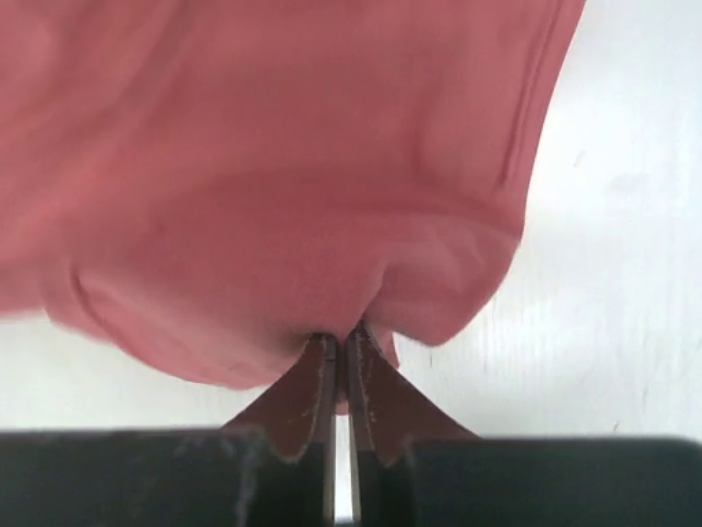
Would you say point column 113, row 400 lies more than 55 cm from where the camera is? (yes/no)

no

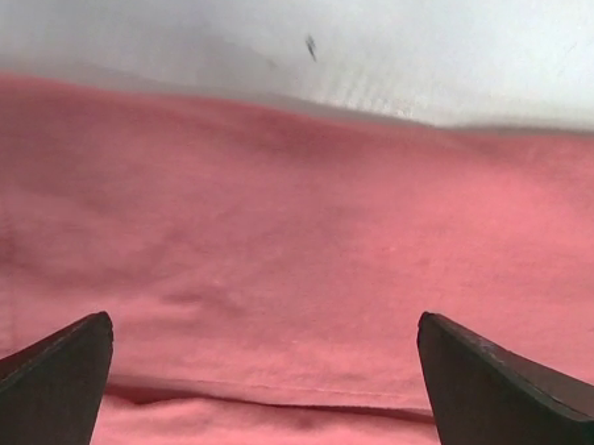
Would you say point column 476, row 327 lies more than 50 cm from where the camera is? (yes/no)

no

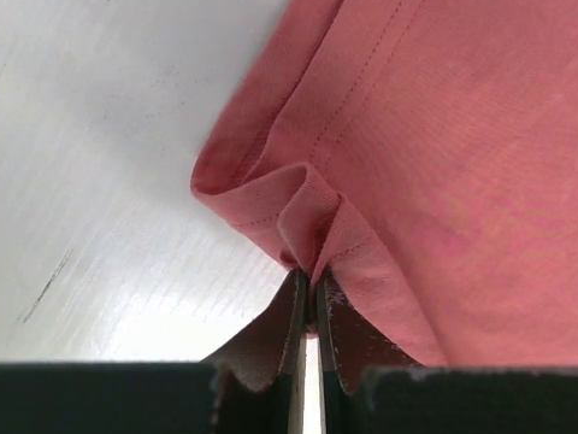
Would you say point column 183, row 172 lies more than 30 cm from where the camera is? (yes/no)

no

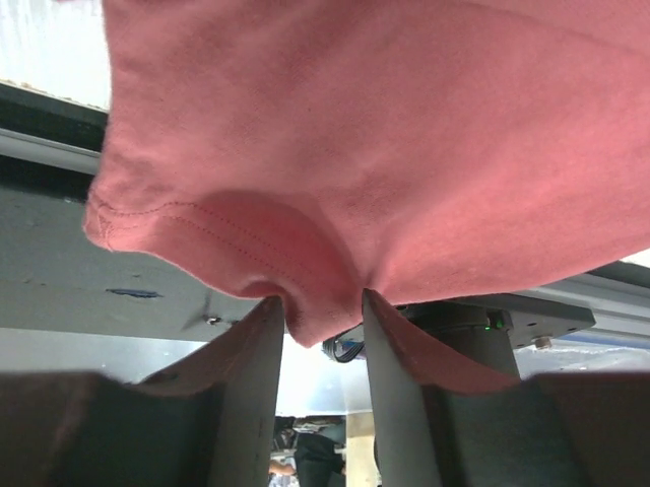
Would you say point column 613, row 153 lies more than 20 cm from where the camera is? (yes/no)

no

